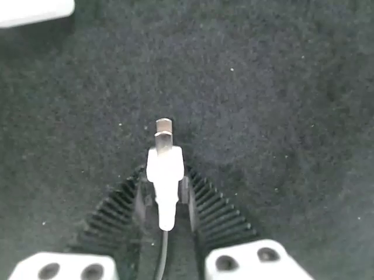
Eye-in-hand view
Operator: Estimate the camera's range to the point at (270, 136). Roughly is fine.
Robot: 115 mm
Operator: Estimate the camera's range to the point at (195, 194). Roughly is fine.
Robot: 106 mm
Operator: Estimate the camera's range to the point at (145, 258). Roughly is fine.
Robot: 137 mm
